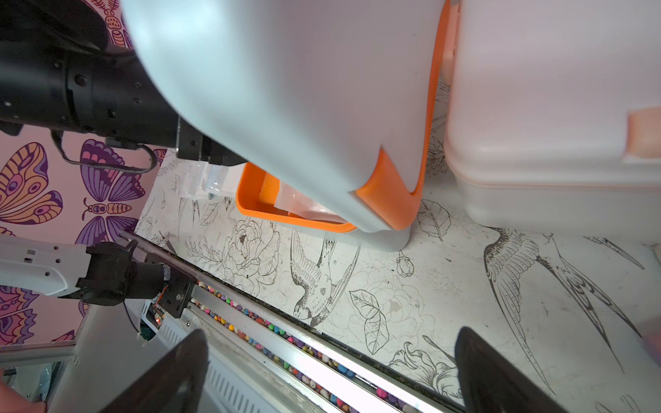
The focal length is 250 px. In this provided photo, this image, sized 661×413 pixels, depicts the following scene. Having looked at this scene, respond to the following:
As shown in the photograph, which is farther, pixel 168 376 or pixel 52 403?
pixel 52 403

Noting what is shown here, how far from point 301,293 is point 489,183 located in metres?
0.270

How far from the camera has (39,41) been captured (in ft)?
0.452

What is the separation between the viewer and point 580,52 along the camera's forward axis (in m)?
0.117

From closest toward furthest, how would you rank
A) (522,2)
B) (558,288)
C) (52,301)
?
(522,2), (558,288), (52,301)

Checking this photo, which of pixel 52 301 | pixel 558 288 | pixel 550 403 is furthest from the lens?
pixel 52 301

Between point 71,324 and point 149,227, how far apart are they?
314 mm

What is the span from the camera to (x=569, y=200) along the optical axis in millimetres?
147

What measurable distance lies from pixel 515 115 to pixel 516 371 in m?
0.110

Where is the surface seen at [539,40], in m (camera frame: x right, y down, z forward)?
(0.108, -0.080, 0.128)

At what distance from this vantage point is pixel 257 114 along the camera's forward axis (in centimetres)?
5.6

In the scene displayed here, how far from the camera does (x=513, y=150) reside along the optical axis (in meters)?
0.126

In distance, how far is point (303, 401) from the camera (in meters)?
0.301

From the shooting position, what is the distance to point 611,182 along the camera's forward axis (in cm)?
11.6

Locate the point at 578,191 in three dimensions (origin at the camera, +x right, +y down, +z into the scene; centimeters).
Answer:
(13.0, -0.7, 13.2)

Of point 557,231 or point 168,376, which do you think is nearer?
point 168,376

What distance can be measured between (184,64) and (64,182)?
2.717 ft

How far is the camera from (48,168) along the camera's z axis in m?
0.576

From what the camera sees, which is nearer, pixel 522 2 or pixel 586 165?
pixel 586 165

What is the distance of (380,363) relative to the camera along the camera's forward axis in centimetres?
28.2

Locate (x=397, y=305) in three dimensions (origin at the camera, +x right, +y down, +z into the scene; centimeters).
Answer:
(7.4, 10.1, 27.9)

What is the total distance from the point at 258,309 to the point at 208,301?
4.88 inches

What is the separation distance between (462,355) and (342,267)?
23.6cm
